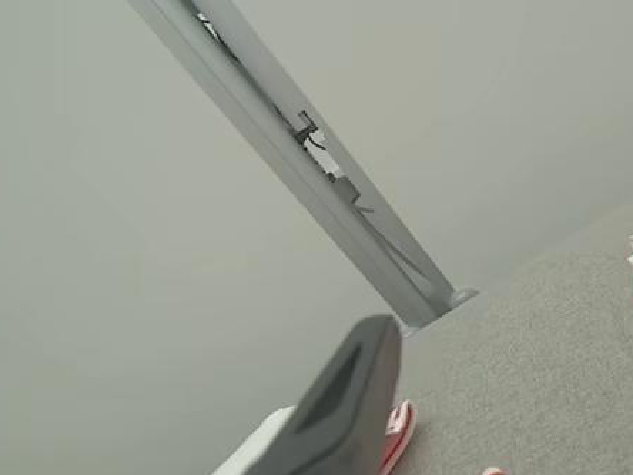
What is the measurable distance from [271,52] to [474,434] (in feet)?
1.636

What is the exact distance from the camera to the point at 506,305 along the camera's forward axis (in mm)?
413

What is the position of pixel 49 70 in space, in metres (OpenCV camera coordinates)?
(-0.242, -0.157, 0.751)

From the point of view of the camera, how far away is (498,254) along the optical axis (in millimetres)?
763

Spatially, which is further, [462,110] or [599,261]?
[462,110]

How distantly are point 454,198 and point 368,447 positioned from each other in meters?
0.677

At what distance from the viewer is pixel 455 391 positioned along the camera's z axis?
1.190 ft

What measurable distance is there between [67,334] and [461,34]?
1.715 ft

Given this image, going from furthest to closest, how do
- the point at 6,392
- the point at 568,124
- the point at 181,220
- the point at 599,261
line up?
the point at 6,392 → the point at 181,220 → the point at 568,124 → the point at 599,261

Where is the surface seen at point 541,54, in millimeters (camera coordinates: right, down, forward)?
(218, -182, 675)

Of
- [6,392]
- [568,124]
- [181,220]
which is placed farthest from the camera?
[6,392]

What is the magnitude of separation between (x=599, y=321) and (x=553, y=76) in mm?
429

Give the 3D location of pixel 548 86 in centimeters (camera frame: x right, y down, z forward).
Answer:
(22.8, -15.3, 68.5)

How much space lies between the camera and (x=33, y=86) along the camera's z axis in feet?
2.488

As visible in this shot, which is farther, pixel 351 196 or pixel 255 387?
pixel 255 387

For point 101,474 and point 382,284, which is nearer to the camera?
point 382,284

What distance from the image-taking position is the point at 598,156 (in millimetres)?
703

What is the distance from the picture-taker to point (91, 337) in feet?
2.797

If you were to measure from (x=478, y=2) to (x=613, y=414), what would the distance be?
1.667 feet

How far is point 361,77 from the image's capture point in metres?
0.715

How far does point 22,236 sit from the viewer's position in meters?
0.818

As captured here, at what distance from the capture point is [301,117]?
29.11 inches

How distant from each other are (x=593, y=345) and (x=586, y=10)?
0.463m
